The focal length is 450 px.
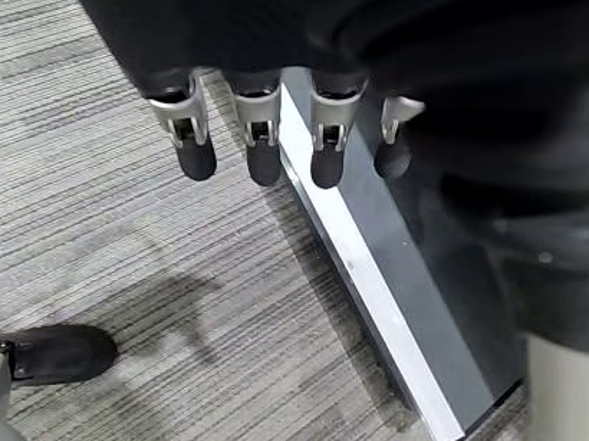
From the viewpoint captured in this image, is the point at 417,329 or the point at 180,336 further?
the point at 180,336

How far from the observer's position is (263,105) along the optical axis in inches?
6.24

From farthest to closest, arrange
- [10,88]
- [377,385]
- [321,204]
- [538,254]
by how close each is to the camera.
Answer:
1. [377,385]
2. [10,88]
3. [321,204]
4. [538,254]

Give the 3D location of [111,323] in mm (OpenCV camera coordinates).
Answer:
(-224, 128, 557)

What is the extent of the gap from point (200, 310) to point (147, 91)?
1.675 ft

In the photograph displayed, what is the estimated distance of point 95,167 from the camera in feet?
1.893

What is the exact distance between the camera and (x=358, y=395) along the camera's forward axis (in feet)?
2.139

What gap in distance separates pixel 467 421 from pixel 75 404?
472mm

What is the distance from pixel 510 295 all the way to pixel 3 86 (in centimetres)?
64.1

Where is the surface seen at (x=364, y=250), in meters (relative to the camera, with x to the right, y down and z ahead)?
(0.081, 0.035, 0.515)

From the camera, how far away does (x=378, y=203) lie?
0.533 meters

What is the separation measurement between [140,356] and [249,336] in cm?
13.9

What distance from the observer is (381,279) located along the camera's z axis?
51.7 cm

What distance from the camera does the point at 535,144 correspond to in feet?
0.155

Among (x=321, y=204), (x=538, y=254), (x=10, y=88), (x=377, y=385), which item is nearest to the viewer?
(x=538, y=254)

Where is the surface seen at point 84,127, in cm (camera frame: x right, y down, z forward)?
(-26.2, -11.6, 57.9)

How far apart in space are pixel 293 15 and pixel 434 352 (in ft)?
1.745

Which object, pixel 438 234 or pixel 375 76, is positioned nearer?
pixel 375 76

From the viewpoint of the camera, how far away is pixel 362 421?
648mm

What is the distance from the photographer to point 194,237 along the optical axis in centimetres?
60.4

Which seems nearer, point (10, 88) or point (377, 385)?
point (10, 88)

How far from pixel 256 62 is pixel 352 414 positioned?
25.62 inches

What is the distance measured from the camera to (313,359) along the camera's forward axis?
25.04 inches
